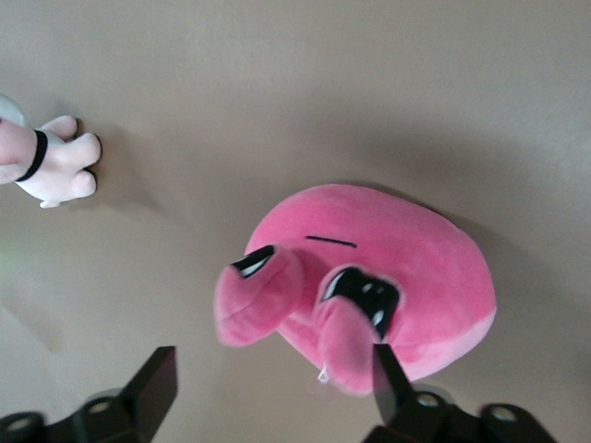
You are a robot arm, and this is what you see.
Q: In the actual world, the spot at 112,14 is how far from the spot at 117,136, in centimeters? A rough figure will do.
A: approx 15 centimeters
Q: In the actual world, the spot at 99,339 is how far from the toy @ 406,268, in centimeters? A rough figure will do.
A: approx 60 centimeters
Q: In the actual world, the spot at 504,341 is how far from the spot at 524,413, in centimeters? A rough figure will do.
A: approx 24 centimeters
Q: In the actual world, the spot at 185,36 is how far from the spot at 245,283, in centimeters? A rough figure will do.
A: approx 35 centimeters
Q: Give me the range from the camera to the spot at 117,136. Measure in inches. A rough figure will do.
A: The depth is 19 inches.
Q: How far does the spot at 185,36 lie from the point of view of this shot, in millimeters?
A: The spot at 185,36 sits about 403 millimeters away.
